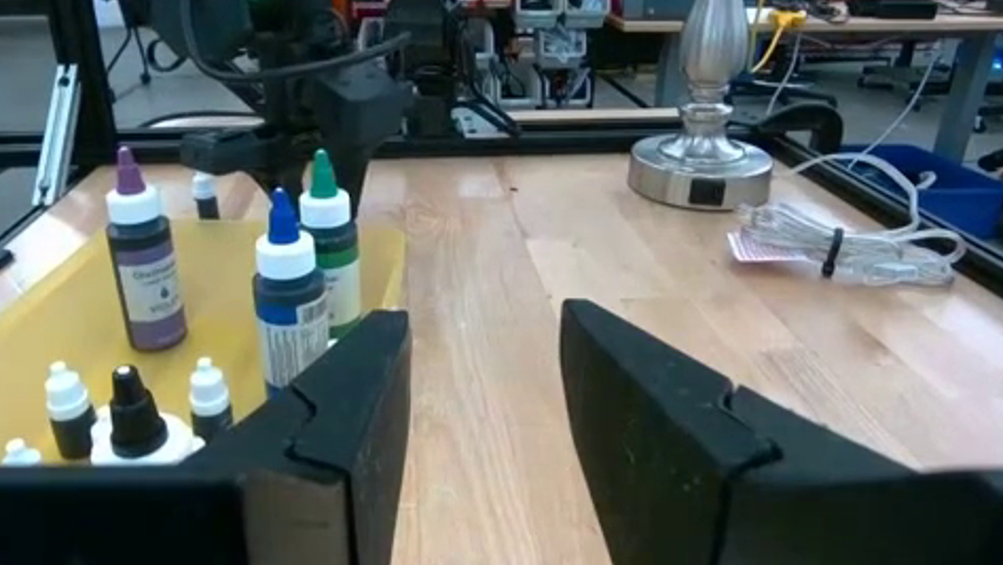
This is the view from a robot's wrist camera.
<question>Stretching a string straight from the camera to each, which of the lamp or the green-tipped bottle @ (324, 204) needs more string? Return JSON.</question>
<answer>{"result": "the lamp"}</answer>
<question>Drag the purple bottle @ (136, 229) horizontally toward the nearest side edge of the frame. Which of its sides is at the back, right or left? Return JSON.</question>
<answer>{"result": "right"}</answer>
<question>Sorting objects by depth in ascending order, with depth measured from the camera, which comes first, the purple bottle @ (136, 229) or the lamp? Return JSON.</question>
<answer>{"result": "the purple bottle"}</answer>
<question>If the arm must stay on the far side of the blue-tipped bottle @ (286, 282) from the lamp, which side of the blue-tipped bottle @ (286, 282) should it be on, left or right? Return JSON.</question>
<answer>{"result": "left"}</answer>
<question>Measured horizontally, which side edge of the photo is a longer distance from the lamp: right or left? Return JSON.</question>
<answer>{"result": "left"}</answer>
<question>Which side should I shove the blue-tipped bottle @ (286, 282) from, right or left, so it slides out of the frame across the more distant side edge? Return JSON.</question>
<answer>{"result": "left"}</answer>
